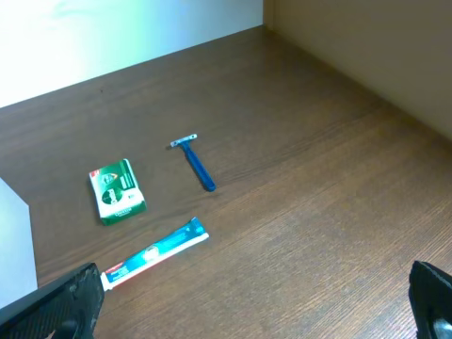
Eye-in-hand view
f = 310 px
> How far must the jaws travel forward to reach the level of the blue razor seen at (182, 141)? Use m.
0.400m
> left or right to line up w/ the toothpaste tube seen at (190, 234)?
left
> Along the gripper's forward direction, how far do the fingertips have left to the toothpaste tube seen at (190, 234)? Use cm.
24.2cm
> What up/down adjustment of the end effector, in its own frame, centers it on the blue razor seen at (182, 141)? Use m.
0.096m down
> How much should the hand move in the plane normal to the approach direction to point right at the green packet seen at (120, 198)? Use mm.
170mm left and 131mm down
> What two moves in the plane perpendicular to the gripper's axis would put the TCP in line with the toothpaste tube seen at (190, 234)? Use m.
0.073m left and 0.164m down
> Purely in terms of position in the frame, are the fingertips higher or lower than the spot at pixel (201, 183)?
lower
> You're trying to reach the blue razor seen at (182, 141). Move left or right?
left
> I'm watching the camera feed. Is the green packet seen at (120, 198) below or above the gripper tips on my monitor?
above
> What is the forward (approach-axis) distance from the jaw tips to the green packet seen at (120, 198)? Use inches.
10.9in
